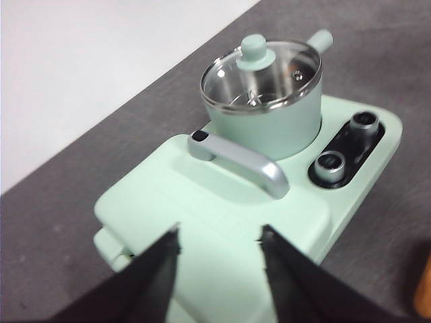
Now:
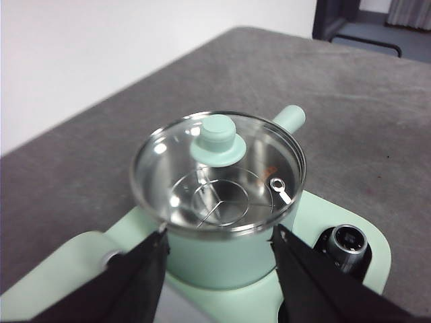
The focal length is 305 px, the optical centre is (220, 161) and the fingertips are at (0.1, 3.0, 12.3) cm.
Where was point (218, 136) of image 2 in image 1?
[253, 47]
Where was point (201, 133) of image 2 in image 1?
[242, 50]
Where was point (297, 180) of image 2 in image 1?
[315, 71]
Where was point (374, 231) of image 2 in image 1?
[389, 114]
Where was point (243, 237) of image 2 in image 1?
[276, 109]
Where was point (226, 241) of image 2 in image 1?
[265, 113]
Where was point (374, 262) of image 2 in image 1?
[385, 135]
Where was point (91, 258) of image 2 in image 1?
[185, 145]
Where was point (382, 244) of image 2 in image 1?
[395, 123]
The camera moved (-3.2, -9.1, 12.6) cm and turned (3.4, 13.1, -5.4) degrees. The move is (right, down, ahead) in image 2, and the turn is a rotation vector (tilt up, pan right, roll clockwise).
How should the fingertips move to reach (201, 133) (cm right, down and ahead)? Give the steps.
Match in image 1: (242, 50)
Lens distortion: small
Corrected for the turn = (242, 50) rotated by (-3.4, -13.1, 5.4) degrees = (182, 69)
Disparity in y = 69 − 133 = -64 px
Pixels from centre = 69 − 161 = -92 px
Depth = (focal length × move down − pixels from centre × move ahead) / disparity = (305 × (-9.1) − (-92) × 12.6) / (-64) = (-2775.5 − (-1159.2)) / (-64) = -1616.3 / (-64) = 25.3 cm
Right of the camera = (x − centre x) × depth / focal length = (201 − 220) × 25.3 / 305 = -1.6 cm
Down from the camera = (y − centre y) × depth / focal length = (133 − 161) × 25.3 / 305 = -2.3 cm
Offset = (right, down, depth) − fingertips = (-1.6, -2.3, 25.3) − (0.1, 3.0, 12.3) = (-1.7, -5.3, 13.0) cm
Between the fingers? no
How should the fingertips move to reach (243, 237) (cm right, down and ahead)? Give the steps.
Match in image 1: (276, 109)
Lens distortion: small
Corrected for the turn = (276, 109) rotated by (-3.4, -13.1, 5.4) degrees = (209, 130)
Disparity in y = 130 − 237 = -107 px
Pixels from centre = 130 − 161 = -31 px
Depth = (focal length × move down − pixels from centre × move ahead) / disparity = (305 × (-9.1) − (-31) × 12.6) / (-107) = (-2775.5 − (-390.6)) / (-107) = -2384.9 / (-107) = 22.3 cm
Right of the camera = (x − centre x) × depth / focal length = (243 − 220) × 22.3 / 305 = 1.7 cm
Down from the camera = (y − centre y) × depth / focal length = (237 − 161) × 22.3 / 305 = 5.6 cm
Offset = (right, down, depth) − fingertips = (1.7, 5.6, 22.3) − (0.1, 3.0, 12.3) = (1.6, 2.6, 10.0) cm
Between the fingers? no
